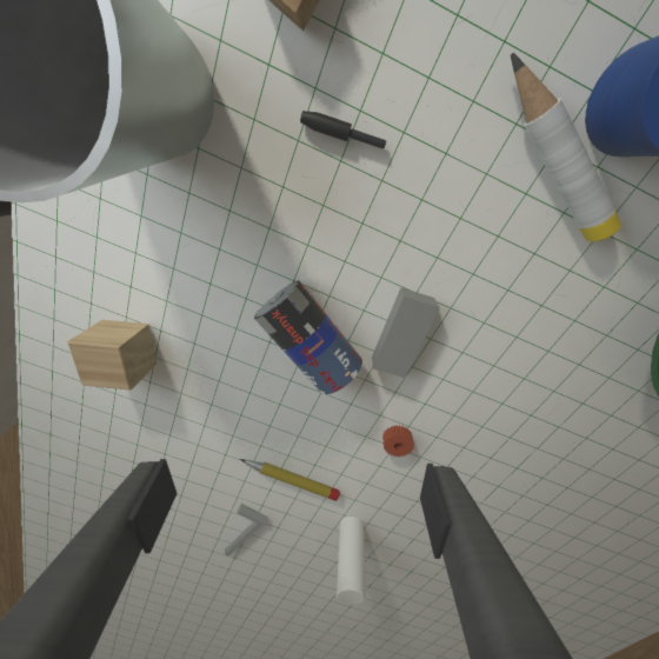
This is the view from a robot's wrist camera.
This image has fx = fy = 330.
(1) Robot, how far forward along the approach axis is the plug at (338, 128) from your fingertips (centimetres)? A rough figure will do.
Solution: 11 centimetres.
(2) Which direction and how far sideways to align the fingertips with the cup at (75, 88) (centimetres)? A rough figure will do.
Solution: 10 centimetres left.
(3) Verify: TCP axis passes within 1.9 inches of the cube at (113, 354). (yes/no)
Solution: No.
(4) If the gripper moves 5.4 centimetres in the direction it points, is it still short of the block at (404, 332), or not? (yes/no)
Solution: Yes.
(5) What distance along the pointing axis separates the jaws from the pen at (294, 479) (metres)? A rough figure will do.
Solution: 0.11 metres.
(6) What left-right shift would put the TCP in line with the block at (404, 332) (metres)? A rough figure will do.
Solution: 0.05 metres right.
